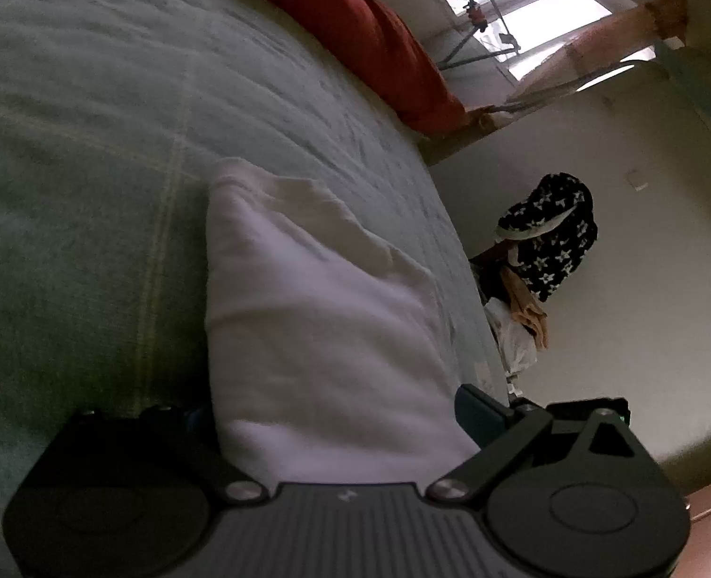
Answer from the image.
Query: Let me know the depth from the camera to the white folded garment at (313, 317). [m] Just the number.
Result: 0.134
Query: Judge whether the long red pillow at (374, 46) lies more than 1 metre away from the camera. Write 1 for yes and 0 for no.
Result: 0
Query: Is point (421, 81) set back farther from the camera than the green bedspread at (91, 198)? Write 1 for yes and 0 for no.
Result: 1
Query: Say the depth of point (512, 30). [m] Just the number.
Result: 1.534
